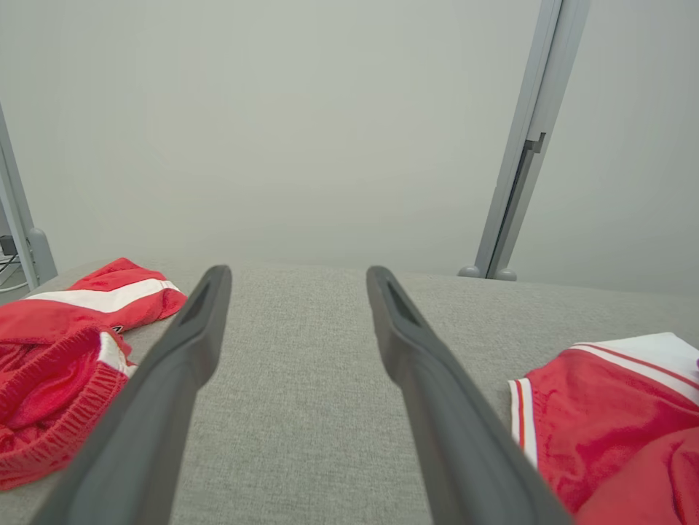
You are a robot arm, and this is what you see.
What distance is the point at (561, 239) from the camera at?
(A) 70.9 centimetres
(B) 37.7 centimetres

A

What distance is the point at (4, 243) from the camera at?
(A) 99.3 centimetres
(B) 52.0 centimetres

A

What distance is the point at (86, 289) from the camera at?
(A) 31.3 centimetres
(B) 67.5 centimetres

A

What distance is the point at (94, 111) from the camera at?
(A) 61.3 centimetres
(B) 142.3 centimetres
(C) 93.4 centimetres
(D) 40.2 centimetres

A

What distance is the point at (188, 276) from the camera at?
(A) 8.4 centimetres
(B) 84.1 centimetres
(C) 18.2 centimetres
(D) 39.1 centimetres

D

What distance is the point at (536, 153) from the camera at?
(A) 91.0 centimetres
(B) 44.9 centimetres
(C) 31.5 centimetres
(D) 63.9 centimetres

D

